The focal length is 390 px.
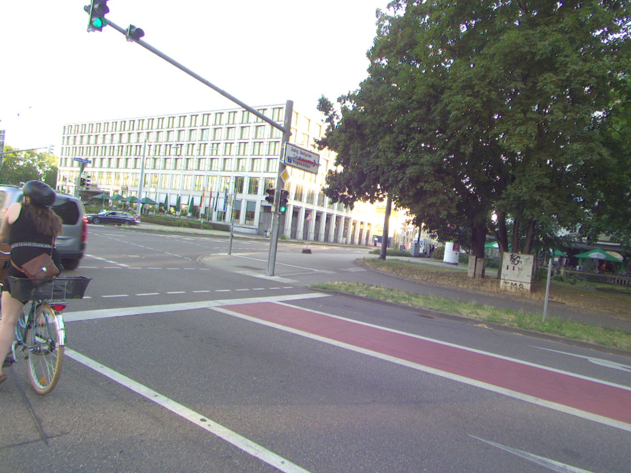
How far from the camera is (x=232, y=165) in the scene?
7615 centimetres

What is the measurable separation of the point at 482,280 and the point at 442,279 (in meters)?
1.94

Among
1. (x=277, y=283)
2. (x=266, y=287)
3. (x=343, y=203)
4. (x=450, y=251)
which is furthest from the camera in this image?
(x=450, y=251)

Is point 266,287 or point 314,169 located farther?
point 314,169

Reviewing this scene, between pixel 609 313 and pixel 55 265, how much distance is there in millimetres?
15286

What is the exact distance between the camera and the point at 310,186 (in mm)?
76732

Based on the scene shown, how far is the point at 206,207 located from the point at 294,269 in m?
66.1

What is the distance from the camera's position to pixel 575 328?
934cm

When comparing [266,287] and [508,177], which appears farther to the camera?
[508,177]

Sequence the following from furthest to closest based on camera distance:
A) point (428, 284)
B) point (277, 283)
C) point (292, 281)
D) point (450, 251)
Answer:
1. point (450, 251)
2. point (428, 284)
3. point (292, 281)
4. point (277, 283)

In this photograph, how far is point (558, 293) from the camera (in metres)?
15.3

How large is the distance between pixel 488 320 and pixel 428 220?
1115 centimetres

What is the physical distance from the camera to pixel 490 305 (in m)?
12.5

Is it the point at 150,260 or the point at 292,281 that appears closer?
the point at 292,281

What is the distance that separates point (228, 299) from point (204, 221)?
69.8m

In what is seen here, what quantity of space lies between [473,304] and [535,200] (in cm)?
372

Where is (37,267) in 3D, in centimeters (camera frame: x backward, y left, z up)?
(-329, 225, -25)

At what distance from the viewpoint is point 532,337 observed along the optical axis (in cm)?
881

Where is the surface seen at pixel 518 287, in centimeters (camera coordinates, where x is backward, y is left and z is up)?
(-1511, -814, -198)

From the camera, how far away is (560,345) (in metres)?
8.13

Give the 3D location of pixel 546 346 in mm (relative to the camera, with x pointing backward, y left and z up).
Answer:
(-7873, -4870, -2231)

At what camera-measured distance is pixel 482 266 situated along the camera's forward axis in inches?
737

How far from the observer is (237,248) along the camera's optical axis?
89.2ft
